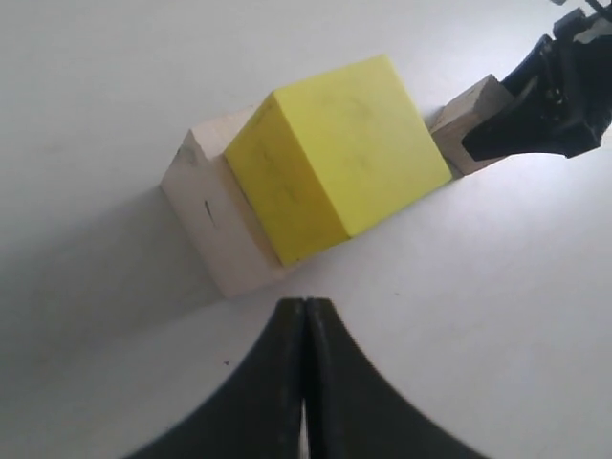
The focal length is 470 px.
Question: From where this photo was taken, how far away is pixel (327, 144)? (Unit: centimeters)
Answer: 17.0 centimeters

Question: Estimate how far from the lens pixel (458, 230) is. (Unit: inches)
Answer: 14.9 inches

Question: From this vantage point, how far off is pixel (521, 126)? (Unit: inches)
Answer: 12.4 inches

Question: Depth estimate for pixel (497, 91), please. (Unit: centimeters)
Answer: 35.5 centimeters

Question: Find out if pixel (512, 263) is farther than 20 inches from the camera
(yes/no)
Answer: no

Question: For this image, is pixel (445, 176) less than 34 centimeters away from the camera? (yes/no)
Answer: yes

